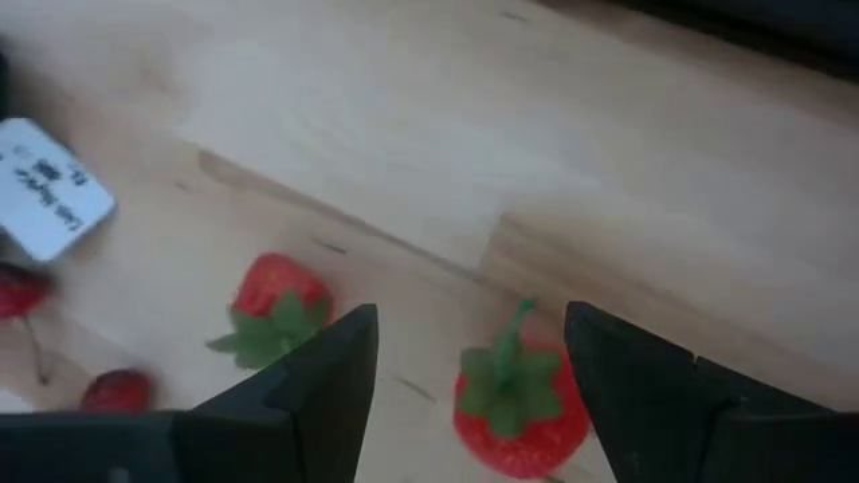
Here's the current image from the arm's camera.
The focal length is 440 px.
Describe the white tag's position with the gripper's fingertips as the reference point: three values x, y, z in mm, camera axes x right, y down, z forward.
Answer: (-158, -35, 60)
